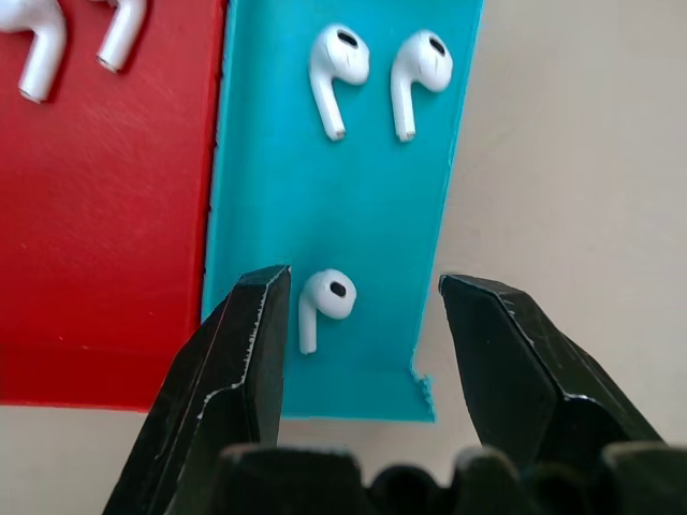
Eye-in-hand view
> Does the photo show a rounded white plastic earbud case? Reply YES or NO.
NO
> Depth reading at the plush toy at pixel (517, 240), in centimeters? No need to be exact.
Not in the image
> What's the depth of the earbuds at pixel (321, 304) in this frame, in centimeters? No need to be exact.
14
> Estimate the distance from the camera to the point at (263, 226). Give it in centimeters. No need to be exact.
14
